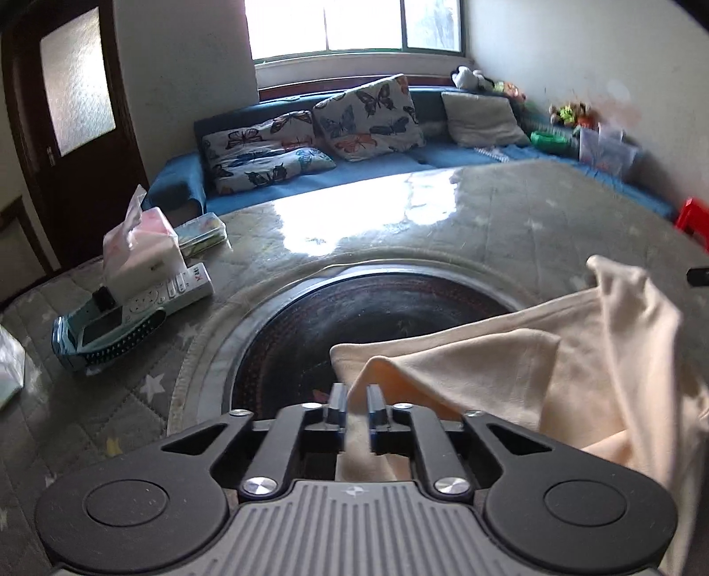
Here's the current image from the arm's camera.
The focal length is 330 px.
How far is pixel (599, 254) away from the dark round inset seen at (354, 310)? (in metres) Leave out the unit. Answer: 0.29
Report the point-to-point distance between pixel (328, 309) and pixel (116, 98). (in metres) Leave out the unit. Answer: 2.06
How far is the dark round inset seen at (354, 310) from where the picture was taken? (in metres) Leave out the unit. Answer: 0.26
